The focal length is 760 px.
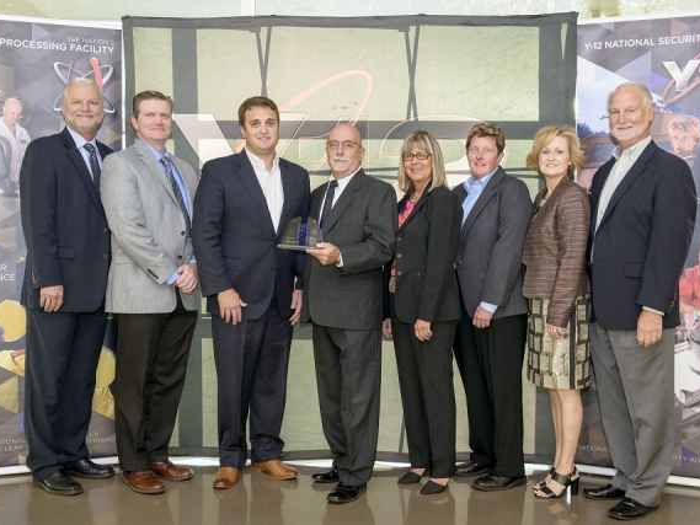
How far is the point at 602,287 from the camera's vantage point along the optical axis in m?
3.84

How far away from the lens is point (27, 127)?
4.52 m

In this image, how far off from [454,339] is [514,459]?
2.38 feet

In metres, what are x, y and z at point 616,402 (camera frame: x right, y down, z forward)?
(1.40, 0.74, 4.00)

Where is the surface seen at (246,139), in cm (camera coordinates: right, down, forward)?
(-58, -69, 422)

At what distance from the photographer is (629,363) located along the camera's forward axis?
3.83 metres

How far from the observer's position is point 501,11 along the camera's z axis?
487 cm

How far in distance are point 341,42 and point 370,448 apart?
2507 millimetres

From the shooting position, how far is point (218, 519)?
3.74m

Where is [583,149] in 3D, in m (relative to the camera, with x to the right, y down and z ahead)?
(1.42, -0.69, 4.61)

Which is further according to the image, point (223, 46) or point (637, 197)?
point (223, 46)

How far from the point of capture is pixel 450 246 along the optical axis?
391 cm

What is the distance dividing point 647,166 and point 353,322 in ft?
5.49

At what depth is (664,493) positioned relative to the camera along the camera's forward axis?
429 centimetres

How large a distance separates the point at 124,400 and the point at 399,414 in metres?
1.73

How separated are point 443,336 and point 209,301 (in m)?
1.29

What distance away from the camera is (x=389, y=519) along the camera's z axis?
3.74 metres

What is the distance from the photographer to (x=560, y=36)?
4655 mm

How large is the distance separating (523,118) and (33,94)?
2.99 meters

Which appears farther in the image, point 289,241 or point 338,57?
point 338,57
